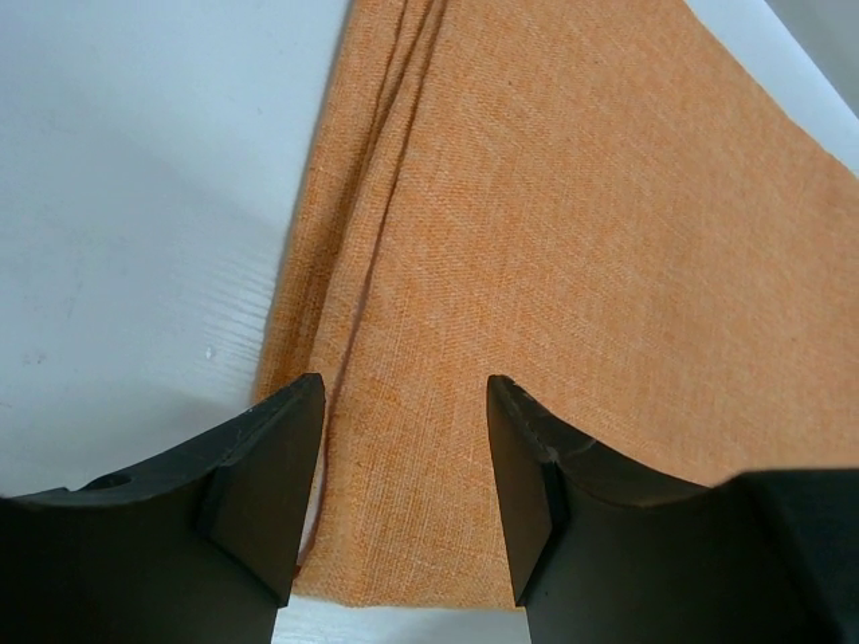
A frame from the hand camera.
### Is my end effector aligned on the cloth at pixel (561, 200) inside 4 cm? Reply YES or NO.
NO

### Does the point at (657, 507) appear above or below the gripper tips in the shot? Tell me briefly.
In the shot, the point at (657, 507) is below the gripper tips.

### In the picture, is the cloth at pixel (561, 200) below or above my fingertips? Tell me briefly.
The cloth at pixel (561, 200) appears above the fingertips in the picture.

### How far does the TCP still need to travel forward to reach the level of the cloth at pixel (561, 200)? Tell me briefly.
Something like 14.7 cm.

